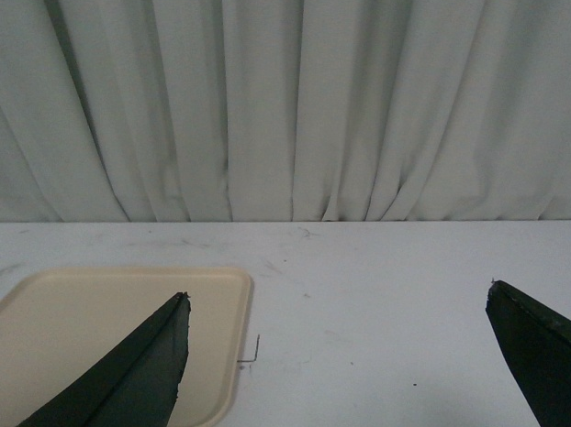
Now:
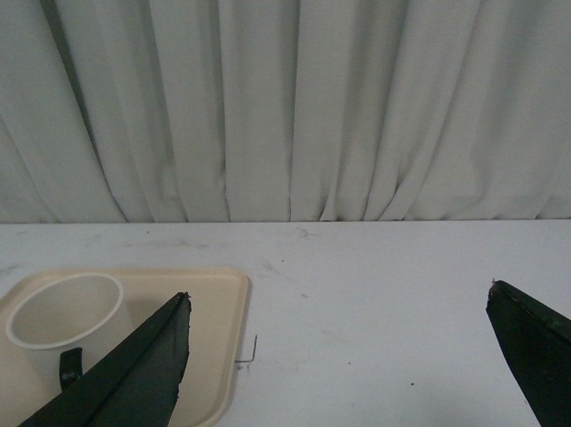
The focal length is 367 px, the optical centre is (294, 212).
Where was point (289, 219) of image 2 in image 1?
[291, 219]
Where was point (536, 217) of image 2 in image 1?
[539, 218]
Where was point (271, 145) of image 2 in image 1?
[274, 144]
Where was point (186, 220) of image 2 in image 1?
[188, 219]
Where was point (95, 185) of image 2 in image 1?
[98, 184]
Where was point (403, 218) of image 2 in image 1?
[405, 218]
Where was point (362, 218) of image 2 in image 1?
[364, 218]
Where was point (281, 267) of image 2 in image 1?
[283, 267]
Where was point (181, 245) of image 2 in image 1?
[183, 244]
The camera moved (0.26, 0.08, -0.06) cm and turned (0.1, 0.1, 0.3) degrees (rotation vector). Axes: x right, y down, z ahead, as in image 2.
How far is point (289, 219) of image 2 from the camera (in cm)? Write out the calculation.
Same point in image 1: (291, 219)
Lens distortion: small
With the camera's turn undone = (291, 219) rotated by (-0.1, -0.1, -0.3) degrees = (290, 220)
Shift in x = 290 − 289 = 1 px, too small to triangulate
Estimated depth ≈ 61.8 cm
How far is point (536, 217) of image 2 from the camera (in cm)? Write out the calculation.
Same point in image 1: (539, 218)
Lens distortion: small
With the camera's turn undone = (539, 218) rotated by (-0.1, -0.1, -0.3) degrees = (538, 217)
Shift in x = 538 − 536 = 2 px, too small to triangulate
Estimated depth ≈ 62.5 cm
